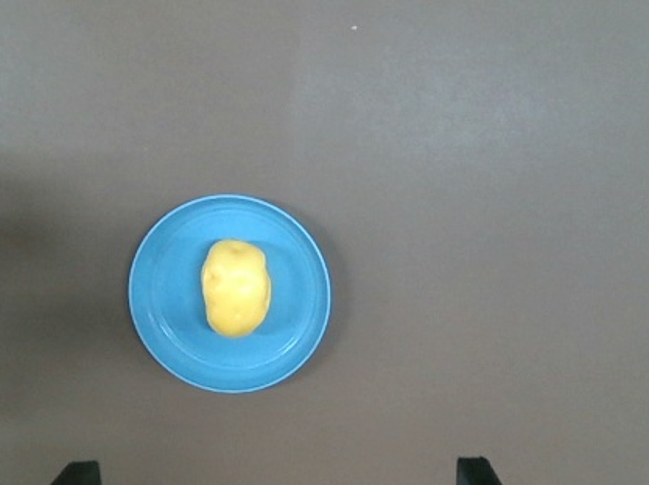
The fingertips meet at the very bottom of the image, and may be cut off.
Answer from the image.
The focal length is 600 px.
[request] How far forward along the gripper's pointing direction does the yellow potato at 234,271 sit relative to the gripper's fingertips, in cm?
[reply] The yellow potato at 234,271 lies ahead of the gripper tips, along the gripper axis, by 39.0 centimetres.
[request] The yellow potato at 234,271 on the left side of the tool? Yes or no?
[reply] yes
